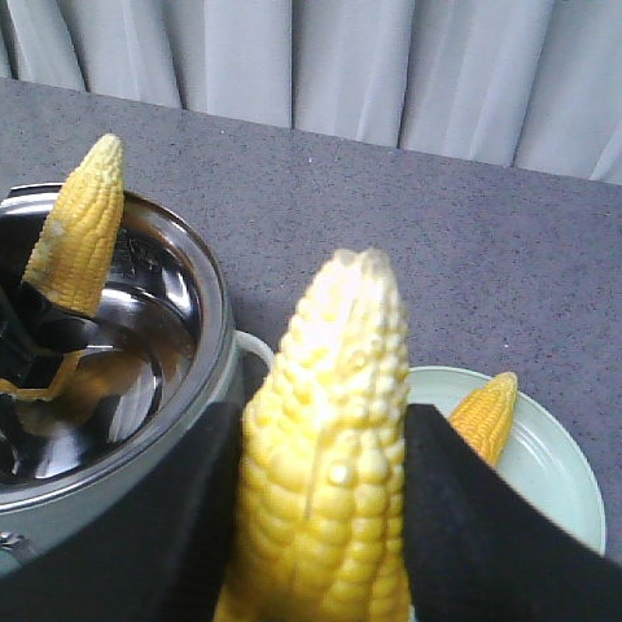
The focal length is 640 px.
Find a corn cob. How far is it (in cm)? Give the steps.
Pixel: (316, 556)
Edges: (244, 435), (402, 435)
Size in pixels = 402 - 244 = 158 px
Actual size ~ 2.5 cm
Distance from the camera = focal length * actual size / size in pixels = 640 * 2.5 / 158 = 10.1 cm
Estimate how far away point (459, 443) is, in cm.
9.8
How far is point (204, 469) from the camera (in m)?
0.089
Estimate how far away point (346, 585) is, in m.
0.098
